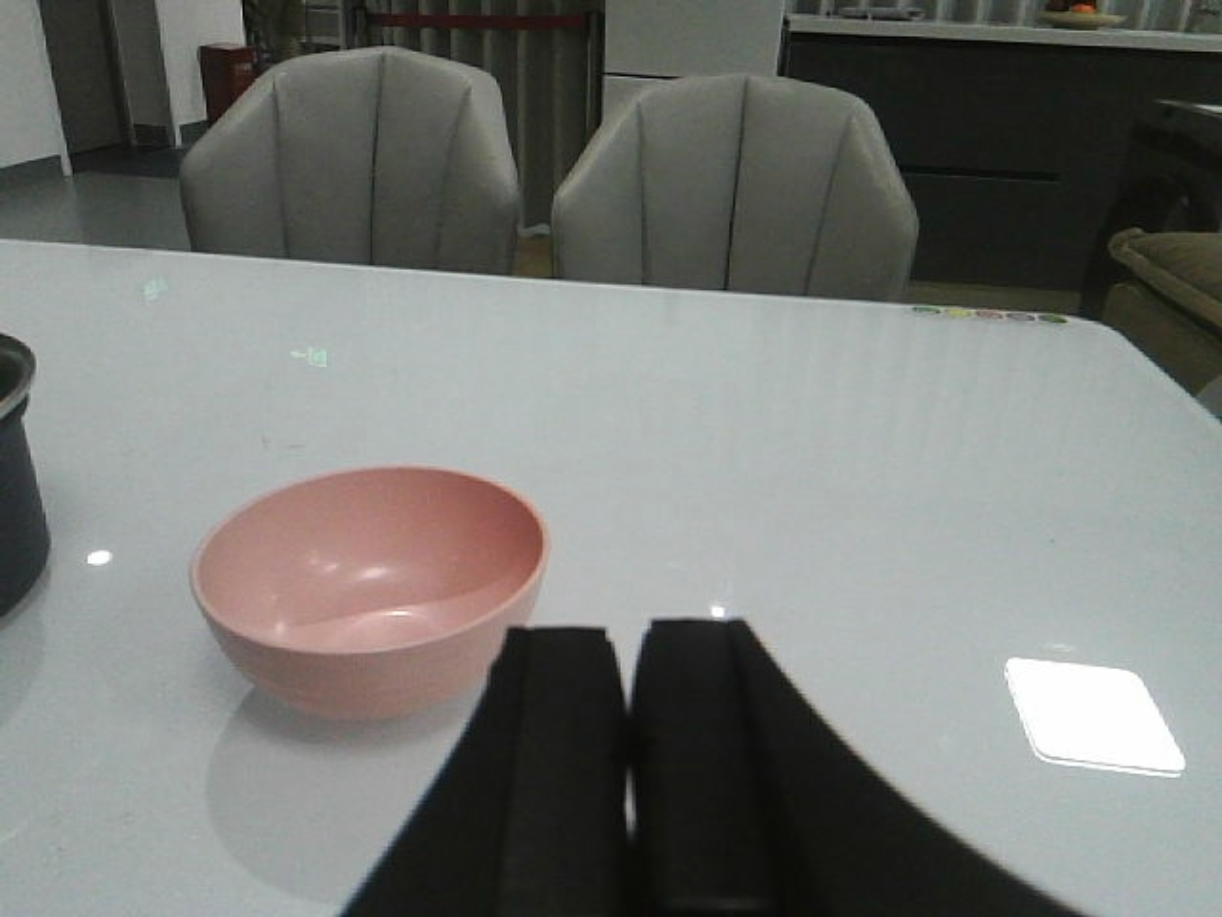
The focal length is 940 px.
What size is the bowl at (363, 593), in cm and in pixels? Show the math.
Actual size ≈ 12.3 cm
Edges: (195, 592), (537, 592)
Size in pixels = 537 - 195 = 342 px
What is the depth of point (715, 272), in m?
1.271
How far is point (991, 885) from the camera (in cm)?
6.7
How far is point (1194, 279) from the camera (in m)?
1.255
